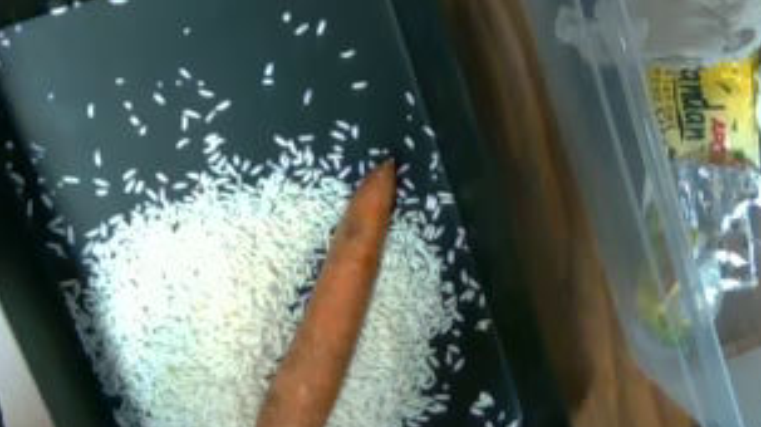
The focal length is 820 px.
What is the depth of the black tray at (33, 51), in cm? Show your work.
Physical span ≈ 20.1 cm
Opposite edges: (18, 340), (493, 194)
Span in pixels = sqrt((493 - 18)^2 + (340 - 194)^2) = 497 px
Distance = focal length * physical span / span in pixels = 820 * 20.1 / 497 = 33.2 cm
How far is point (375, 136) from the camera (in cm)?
34.9
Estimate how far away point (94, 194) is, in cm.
32.9
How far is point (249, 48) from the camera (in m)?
0.334
